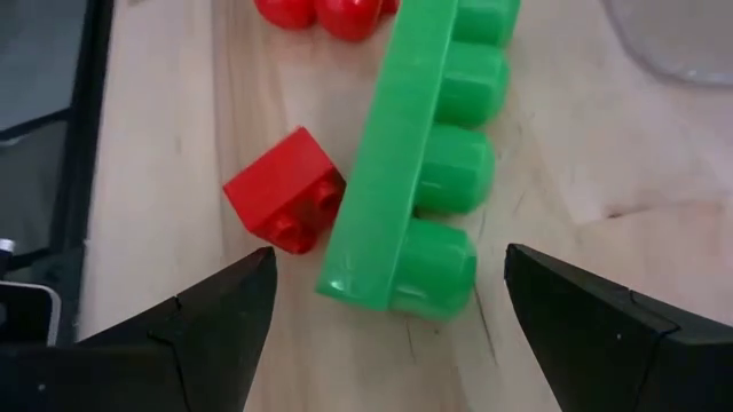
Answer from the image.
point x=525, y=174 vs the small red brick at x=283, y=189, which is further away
point x=525, y=174
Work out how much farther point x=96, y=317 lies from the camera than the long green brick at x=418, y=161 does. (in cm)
5.0
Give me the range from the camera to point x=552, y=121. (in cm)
13.5
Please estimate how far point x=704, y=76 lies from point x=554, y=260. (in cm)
9.8
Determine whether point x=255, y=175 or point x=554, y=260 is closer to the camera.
point x=554, y=260
